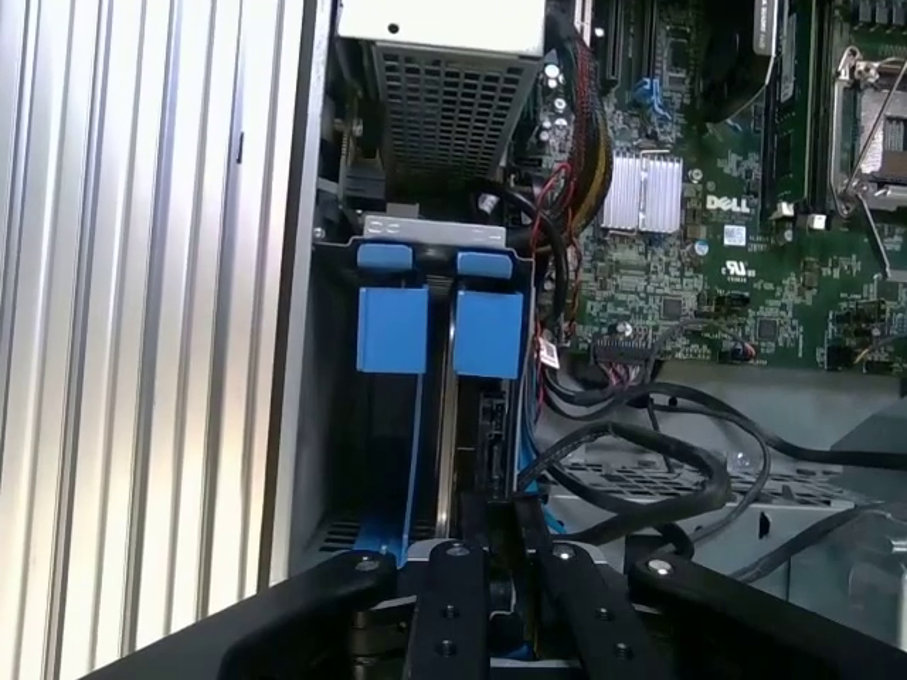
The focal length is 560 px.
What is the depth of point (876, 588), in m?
0.190
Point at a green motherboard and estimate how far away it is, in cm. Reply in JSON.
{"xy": [801, 291], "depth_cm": 32.6}
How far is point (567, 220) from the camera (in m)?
0.253
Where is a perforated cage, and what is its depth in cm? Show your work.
Location: (451, 105)
Edges: (386, 111), (520, 111)
Size in pixels = 520 - 386 = 134 px
Physical size: about 5.0 cm
Distance from the camera = focal length * physical size / size in pixels = 560 * 5.0 / 134 = 20.9 cm
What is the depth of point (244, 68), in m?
0.325
